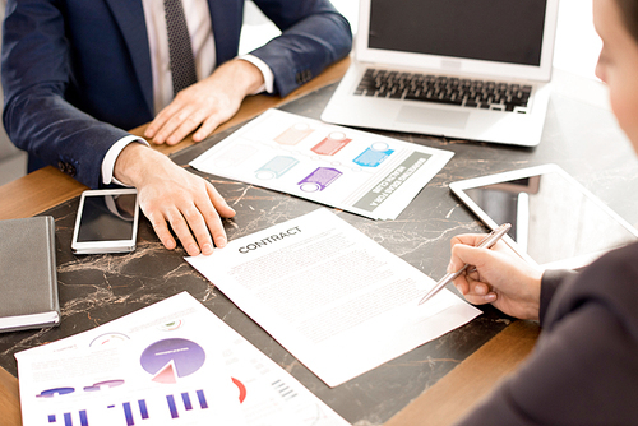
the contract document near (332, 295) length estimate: 0.319 m
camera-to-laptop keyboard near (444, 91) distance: 1.386 m
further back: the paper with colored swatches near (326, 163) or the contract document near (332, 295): the paper with colored swatches
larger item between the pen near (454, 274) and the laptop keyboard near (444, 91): the laptop keyboard
